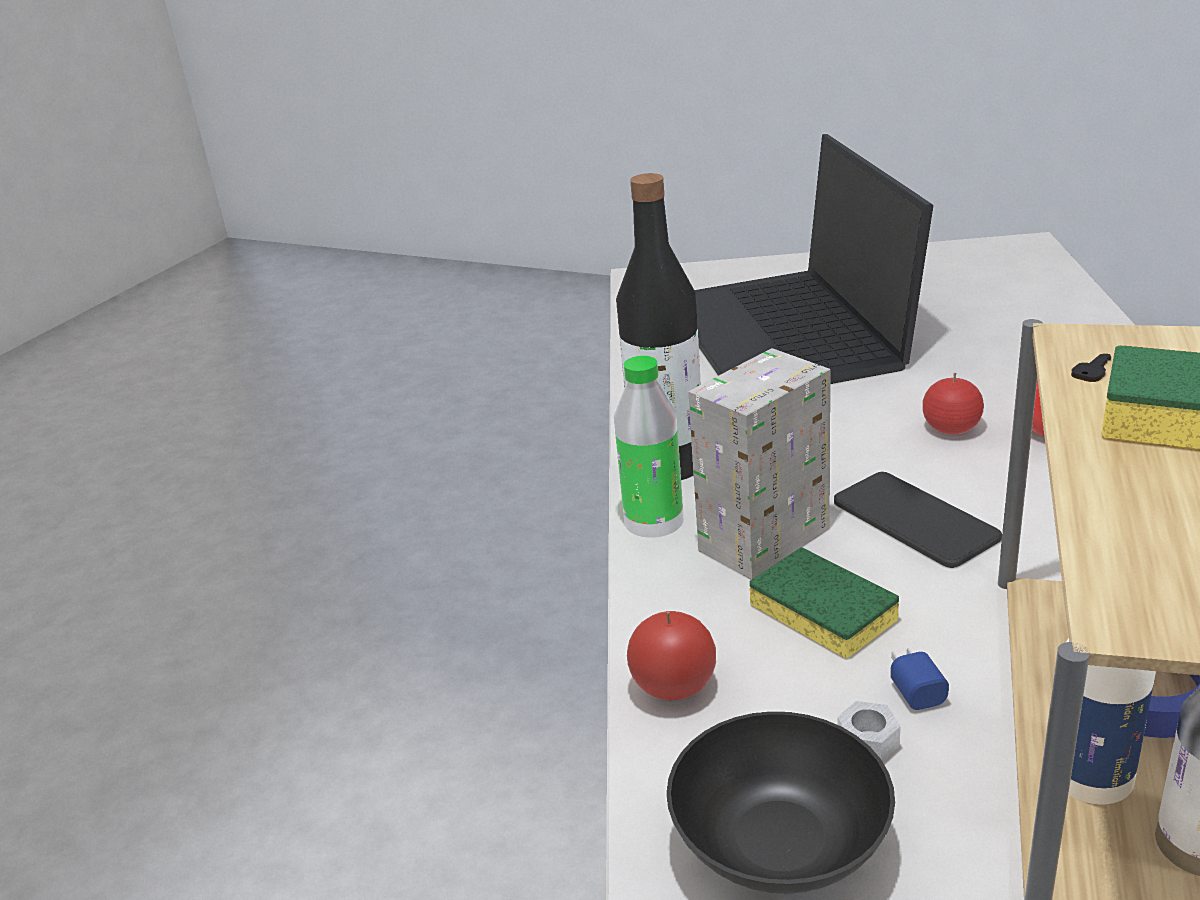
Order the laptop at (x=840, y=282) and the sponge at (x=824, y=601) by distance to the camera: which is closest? the sponge
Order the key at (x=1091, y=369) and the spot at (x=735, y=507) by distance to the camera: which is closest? the key at (x=1091, y=369)
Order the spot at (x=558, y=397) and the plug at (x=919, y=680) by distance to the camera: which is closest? the plug at (x=919, y=680)
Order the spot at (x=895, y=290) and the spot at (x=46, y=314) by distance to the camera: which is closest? the spot at (x=895, y=290)
